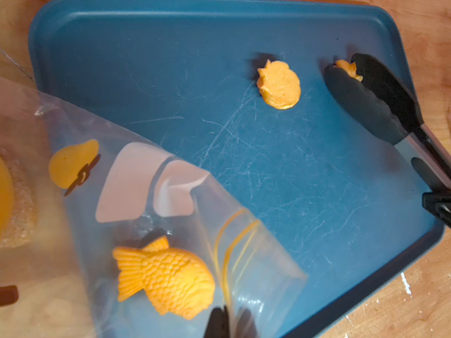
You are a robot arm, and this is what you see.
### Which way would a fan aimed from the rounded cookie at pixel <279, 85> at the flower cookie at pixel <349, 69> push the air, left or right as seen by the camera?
Right

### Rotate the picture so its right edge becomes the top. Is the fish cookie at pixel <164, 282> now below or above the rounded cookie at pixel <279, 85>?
Below

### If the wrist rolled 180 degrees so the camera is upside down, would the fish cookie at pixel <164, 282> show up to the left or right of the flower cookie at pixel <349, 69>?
Right

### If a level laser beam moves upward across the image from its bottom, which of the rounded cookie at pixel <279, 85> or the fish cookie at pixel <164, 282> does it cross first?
The fish cookie

